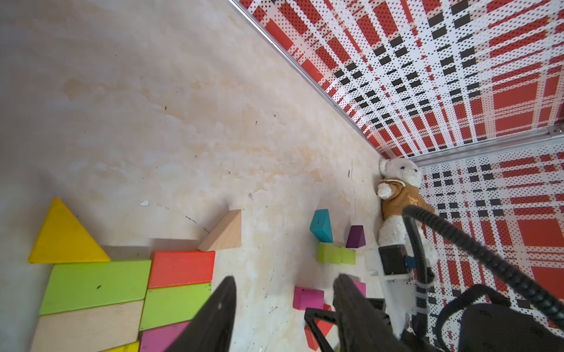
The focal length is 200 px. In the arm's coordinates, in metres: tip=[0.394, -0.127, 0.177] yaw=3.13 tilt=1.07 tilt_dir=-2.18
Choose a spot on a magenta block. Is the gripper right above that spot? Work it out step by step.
Magenta block: at (308, 297)
Where the gripper would land: (177, 268)
Gap right in the picture ≈ 0.202 m
Gap up in the picture ≈ -0.051 m
Picture right, in the arm's axes = (cos(yaw), sin(yaw)) = (cos(3.13), sin(3.13)) = (-1.000, 0.012)
Picture up, in the arm's axes = (-sin(yaw), cos(yaw)) = (-0.012, -1.000)
Move = gap right × picture right + gap up × picture up = 0.202 × (-1.000, 0.012) + (-0.051) × (-0.012, -1.000) = (-0.201, 0.053) m
Goal = tip + move = (0.394, -0.127) + (-0.201, 0.053) = (0.193, -0.074) m
Length of the move = √((-0.201)² + 0.053²) = 0.208 m
Lined up (within 0.02 m)? 0.208 ≥ 0.02, so no
